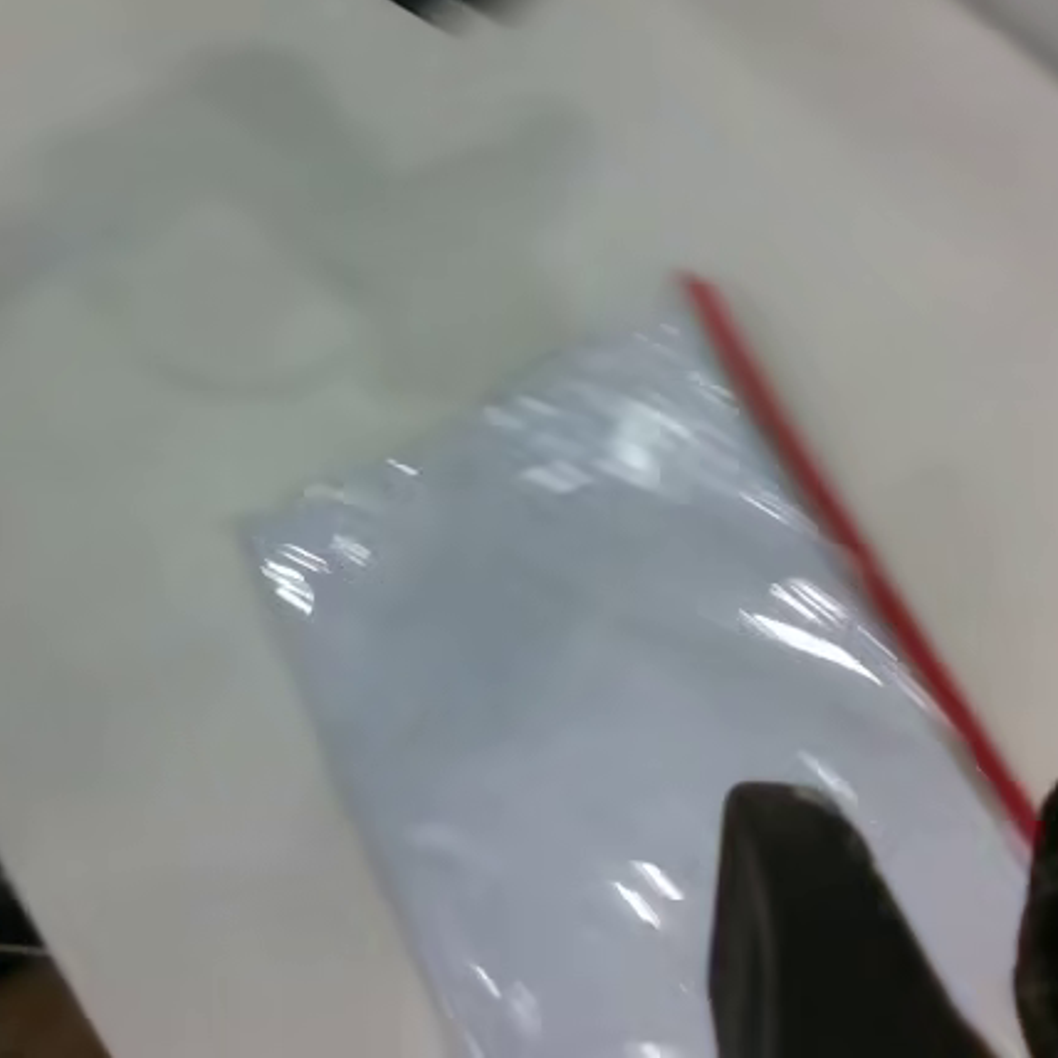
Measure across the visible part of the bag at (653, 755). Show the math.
True size ~ 22.3 cm
Endpoints: (391, 896), (883, 633)
Size in pixels = sqrt((883 - 391)**2 + (896 - 633)**2) = 558 px
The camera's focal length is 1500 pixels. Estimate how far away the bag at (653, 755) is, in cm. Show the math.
Distance from the camera = focal length * true size / size in pixels = 1500 * 22.3 / 558 = 59.9 cm
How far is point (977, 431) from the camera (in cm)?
63.3
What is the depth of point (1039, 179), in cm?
67.5
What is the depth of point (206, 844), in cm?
62.4
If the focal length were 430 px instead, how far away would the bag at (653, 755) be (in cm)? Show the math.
Distance from the camera = focal length * true size / size in pixels = 430 * 22.3 / 558 = 17.2 cm
